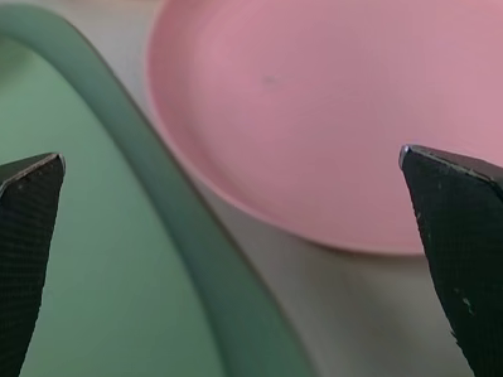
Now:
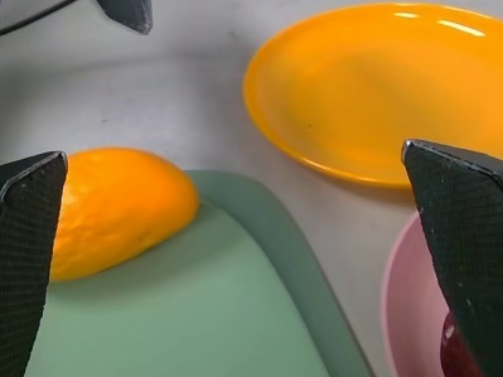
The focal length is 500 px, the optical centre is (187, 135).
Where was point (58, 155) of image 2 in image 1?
on the gripper
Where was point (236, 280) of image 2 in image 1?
[24, 93]
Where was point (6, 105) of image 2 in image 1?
out of view
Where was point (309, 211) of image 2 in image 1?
[90, 18]
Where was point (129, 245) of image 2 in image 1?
out of view
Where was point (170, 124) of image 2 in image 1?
out of view
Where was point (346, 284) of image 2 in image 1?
[128, 69]
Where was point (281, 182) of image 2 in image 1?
[62, 0]
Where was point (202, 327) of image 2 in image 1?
out of view
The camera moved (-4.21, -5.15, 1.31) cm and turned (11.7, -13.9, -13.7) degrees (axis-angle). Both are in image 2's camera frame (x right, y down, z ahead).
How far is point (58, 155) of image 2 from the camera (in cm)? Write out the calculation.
Match in image 1: it moves with the camera, so can't triangulate
Estimated depth ≈ 9.5 cm
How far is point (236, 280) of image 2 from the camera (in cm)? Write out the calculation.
Match in image 1: (24, 93)
Lens distortion: small
Corrected for the turn = (24, 93) rotated by (-11.7, 13.9, 13.7) degrees = (152, 173)
Shift in y = 173 - 280 = -107 px
Pixels from centre = 173 - 135 = 38 px
Depth = (focal length × move down - pixels from centre × move ahead) / shift = (500 × (-5.15) - 38 × 1.31) / (-107) = (-2575 - 49.78) / (-107) = -2624.78 / (-107) = 24.5 cm
